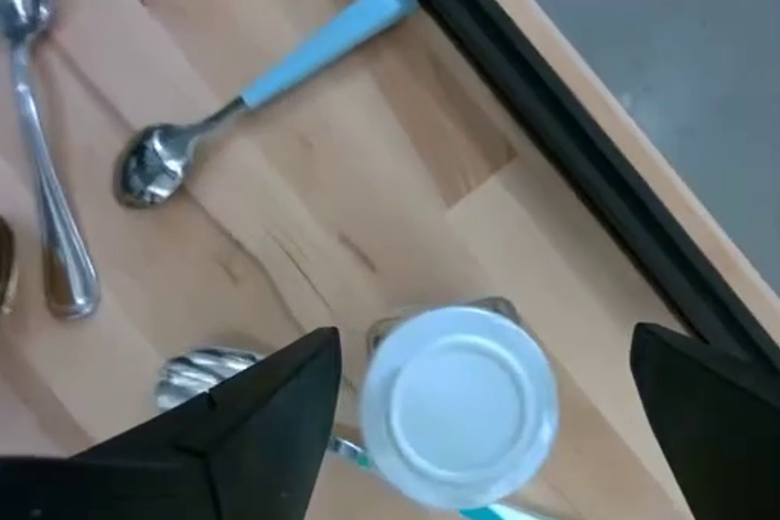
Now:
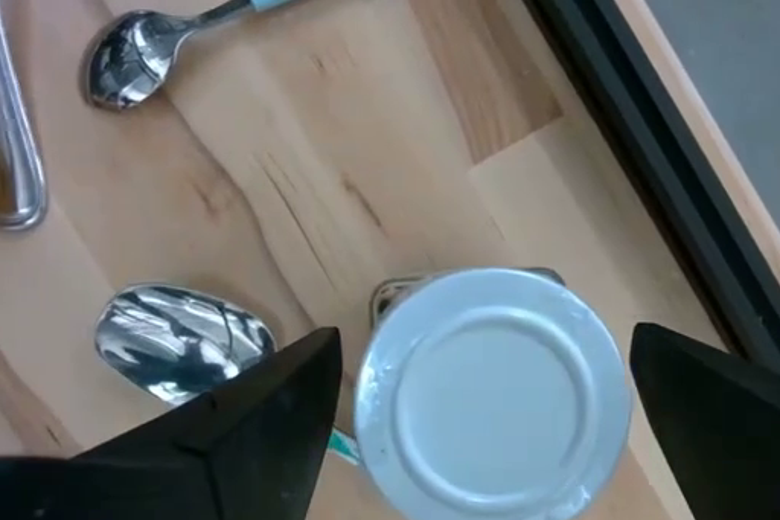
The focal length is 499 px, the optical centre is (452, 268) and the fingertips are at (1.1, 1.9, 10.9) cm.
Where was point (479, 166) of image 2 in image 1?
[453, 210]
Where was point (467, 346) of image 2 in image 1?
[438, 366]
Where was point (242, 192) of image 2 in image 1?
[257, 259]
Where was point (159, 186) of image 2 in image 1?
[188, 265]
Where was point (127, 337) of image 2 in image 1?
[186, 395]
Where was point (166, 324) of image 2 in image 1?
[214, 379]
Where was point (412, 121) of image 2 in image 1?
[390, 179]
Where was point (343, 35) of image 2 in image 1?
[324, 117]
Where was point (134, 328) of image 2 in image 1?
[191, 386]
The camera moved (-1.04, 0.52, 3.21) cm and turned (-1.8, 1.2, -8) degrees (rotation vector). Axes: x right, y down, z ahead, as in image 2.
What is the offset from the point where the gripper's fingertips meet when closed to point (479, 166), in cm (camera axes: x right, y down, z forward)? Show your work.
Match in image 1: (453, 210)
Lens distortion: small
Corrected for the turn = (453, 210) rotated by (1.8, -1.2, 8) degrees = (452, 194)
Shift in y = 194 - 166 = 28 px
Pixels from centre = 194 - 268 = -74 px
Depth = (focal length * move down - pixels from centre * move ahead) / shift = (499 * 0.52 - (-74) * 3.21) / 28 = (259.48 - (-237.54)) / 28 = 497.02 / 28 = 17.8 cm
Right of the camera = (x - centre x) * depth / focal length = (479 - 452) * 17.8 / 499 = 1.0 cm
Down from the camera = (y - centre y) * depth / focal length = (166 - 268) * 17.8 / 499 = -3.6 cm
Offset = (right, down, depth) - fingertips = (1.0, -3.6, 17.8) - (1.1, 1.9, 10.9) = (-0.1, -5.5, 6.9) cm
Between the fingers? no
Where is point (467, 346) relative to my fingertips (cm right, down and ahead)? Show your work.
Match in image 1: (438, 366)
Lens distortion: small
Corrected for the turn = (438, 366) rotated by (1.8, -1.2, 8) degrees = (415, 346)
Shift in x = 415 - 467 = -52 px
Pixels from centre = 415 - 452 = -37 px
Depth = (focal length * move right - pixels from centre * move ahead) / shift = (499 * (-1.04) - (-37) * 3.21) / (-52) = (-518.96 - (-118.77)) / (-52) = -400.19 / (-52) = 7.7 cm
Right of the camera = (x - centre x) * depth / focal length = (467 - 452) * 7.7 / 499 = 0.2 cm
Down from the camera = (y - centre y) * depth / focal length = (346 - 268) * 7.7 / 499 = 1.2 cm
Offset = (right, down, depth) - fingertips = (0.2, 1.2, 7.7) - (1.1, 1.9, 10.9) = (-0.9, -0.7, -3.2) cm
Between the fingers? maybe
